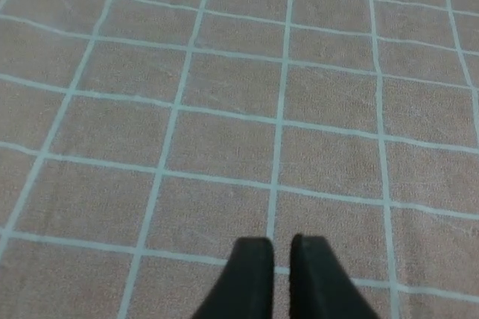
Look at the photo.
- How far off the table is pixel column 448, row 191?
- 0.0 in.
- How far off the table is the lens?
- 8.4 in.
